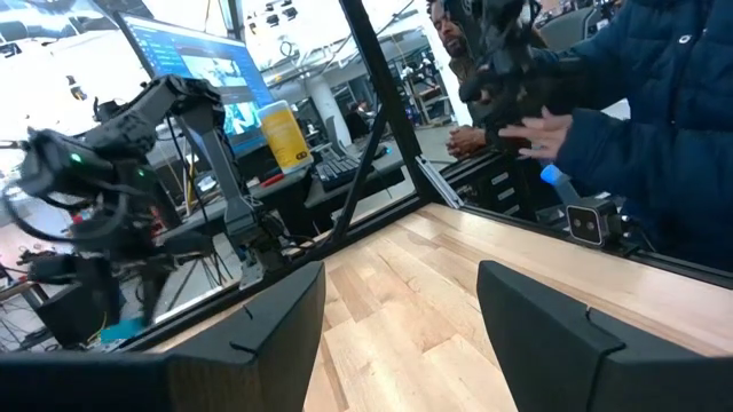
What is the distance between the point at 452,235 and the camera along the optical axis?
62.4 cm

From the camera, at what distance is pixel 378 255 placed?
2.198 feet

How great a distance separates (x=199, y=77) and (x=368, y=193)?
23.81 inches

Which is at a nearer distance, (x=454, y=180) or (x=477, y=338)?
(x=477, y=338)

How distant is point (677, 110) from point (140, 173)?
66.7 centimetres

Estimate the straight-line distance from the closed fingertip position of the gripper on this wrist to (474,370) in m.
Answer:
0.27

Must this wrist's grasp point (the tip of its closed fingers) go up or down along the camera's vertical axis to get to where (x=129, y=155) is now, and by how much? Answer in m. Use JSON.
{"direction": "up", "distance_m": 0.091}

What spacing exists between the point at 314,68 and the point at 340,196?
3530 millimetres

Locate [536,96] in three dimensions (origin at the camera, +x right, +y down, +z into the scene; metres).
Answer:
(0.215, -0.146, 0.475)

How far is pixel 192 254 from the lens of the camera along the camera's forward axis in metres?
0.50

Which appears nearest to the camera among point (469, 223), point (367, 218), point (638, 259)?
point (638, 259)

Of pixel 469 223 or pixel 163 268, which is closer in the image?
pixel 163 268

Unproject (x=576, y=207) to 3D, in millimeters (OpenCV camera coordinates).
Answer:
(233, -3, 415)

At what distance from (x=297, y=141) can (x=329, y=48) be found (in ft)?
11.23

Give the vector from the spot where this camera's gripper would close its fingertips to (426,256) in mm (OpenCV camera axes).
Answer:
(80, 55, 475)

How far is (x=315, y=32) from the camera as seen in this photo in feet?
13.50

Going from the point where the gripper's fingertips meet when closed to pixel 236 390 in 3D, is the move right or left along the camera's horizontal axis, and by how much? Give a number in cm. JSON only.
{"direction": "left", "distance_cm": 2.9}

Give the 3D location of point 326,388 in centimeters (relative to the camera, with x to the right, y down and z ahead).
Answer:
(-4.5, 19.0, 39.2)

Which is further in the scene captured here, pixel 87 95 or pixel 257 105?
pixel 87 95

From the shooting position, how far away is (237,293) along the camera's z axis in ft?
2.42

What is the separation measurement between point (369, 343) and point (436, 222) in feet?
1.07

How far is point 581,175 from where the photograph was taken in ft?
1.48

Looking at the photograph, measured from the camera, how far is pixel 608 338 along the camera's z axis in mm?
62

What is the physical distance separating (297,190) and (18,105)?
157.89 inches

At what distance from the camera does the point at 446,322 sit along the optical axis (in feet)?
1.35

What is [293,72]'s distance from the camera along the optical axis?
4179 millimetres

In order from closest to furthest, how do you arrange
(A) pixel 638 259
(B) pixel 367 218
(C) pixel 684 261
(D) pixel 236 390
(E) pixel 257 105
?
(D) pixel 236 390
(C) pixel 684 261
(A) pixel 638 259
(B) pixel 367 218
(E) pixel 257 105
